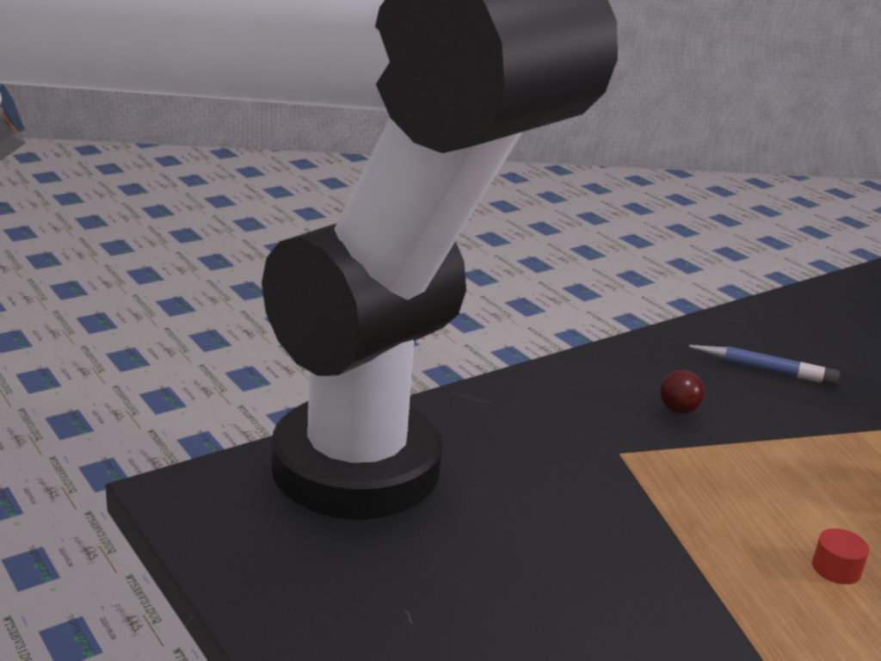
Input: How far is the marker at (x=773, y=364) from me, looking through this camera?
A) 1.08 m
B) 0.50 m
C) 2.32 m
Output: A)
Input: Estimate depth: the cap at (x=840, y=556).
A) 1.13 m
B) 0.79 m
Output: B)
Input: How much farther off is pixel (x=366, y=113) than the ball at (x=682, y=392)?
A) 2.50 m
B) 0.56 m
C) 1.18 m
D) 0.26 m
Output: A)
